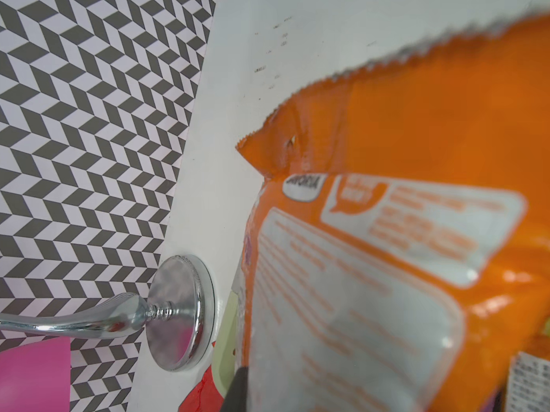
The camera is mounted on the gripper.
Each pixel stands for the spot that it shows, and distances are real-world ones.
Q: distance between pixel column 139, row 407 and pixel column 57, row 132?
39.6 cm

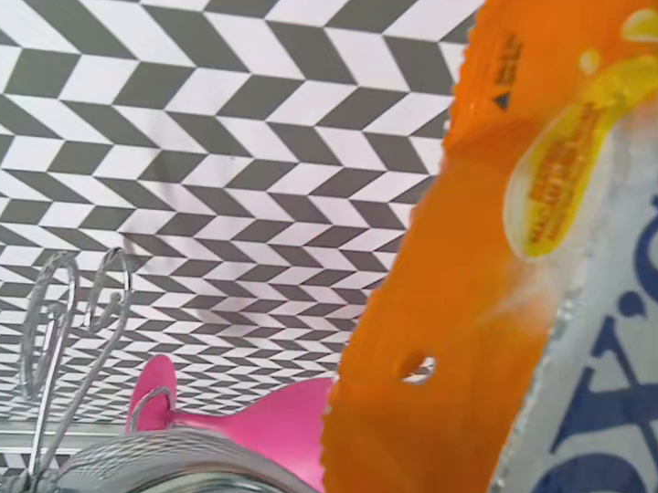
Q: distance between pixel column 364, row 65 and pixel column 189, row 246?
16.8 cm

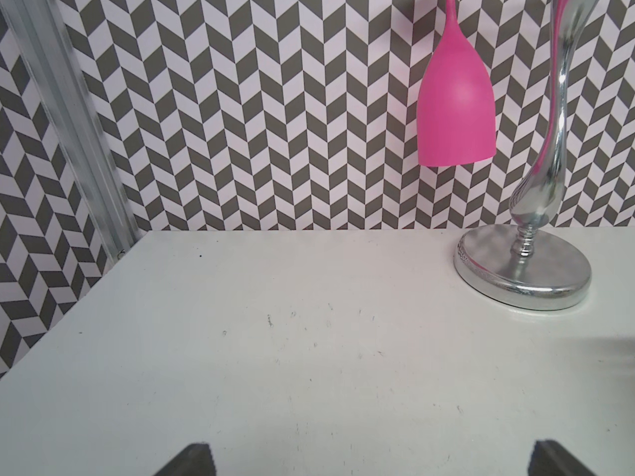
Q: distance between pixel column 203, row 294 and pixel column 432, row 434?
25.8 cm

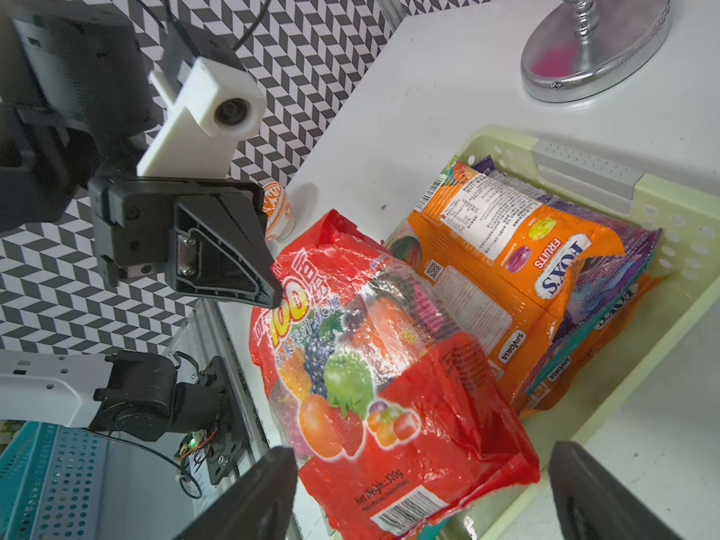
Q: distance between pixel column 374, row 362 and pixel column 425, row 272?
10.9 cm

